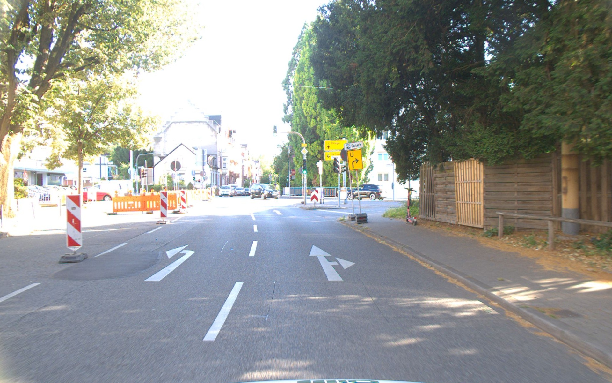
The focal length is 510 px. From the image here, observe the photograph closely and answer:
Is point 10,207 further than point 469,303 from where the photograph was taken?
Yes

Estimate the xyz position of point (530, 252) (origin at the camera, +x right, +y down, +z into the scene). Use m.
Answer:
(4.01, 1.12, 9.41)

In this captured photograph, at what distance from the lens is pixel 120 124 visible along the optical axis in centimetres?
3215

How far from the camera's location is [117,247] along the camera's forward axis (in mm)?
11569

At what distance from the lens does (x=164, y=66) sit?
26.9 metres

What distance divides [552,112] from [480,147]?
4.13m

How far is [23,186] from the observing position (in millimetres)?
32018

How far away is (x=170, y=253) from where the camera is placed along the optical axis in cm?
1060

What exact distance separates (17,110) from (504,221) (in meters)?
19.6

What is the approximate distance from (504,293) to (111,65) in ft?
74.1

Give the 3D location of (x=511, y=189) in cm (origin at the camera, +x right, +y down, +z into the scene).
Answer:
(496, 3, 1275)

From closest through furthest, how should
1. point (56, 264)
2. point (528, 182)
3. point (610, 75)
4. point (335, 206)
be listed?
point (610, 75)
point (56, 264)
point (528, 182)
point (335, 206)

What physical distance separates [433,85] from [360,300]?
41.7 feet

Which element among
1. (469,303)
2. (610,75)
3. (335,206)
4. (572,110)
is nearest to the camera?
(469,303)

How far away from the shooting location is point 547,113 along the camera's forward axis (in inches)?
345

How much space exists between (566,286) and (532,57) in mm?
5561

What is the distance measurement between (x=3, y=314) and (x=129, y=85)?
25.9 m

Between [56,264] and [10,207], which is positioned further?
[10,207]

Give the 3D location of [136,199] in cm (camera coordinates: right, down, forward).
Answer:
(-1057, 63, 3125)

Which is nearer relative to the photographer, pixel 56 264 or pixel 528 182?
pixel 56 264

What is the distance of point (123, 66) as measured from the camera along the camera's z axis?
82.2 feet

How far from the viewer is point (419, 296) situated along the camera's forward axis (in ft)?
22.2

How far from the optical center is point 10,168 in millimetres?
21064
